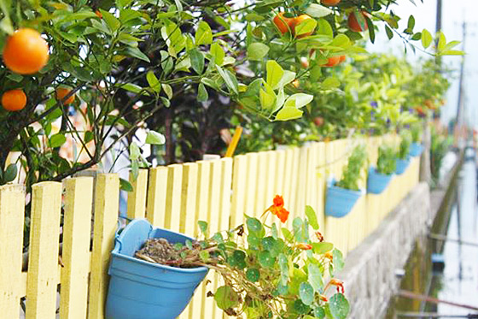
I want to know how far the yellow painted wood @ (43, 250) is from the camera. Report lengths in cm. 312
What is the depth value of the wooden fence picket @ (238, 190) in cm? 424
